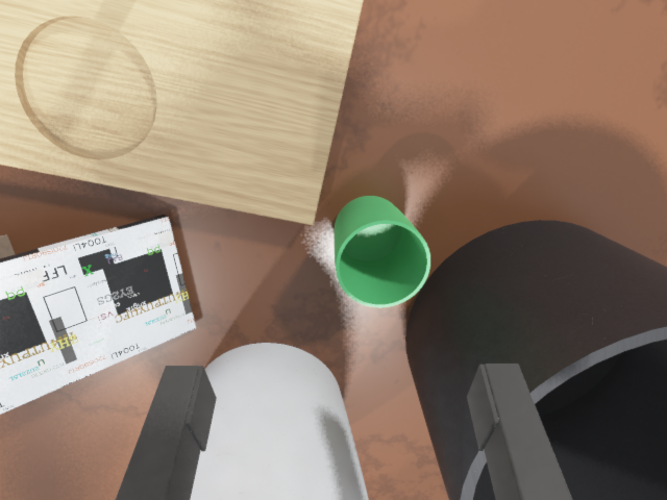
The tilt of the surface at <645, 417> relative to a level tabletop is 88 degrees.
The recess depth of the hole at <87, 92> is 0.5 centimetres.
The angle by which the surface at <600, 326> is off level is 89 degrees.
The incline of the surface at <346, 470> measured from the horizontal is 86 degrees.
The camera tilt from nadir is 23 degrees.
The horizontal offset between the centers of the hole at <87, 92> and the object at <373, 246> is 12.3 centimetres.
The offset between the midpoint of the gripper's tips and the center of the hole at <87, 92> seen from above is 11.0 centimetres.
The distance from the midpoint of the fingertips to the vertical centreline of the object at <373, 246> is 2.1 centimetres.
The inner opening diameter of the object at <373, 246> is 3.3 centimetres.
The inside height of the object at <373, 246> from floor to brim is 3.8 centimetres.
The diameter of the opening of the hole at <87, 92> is 4.9 centimetres.
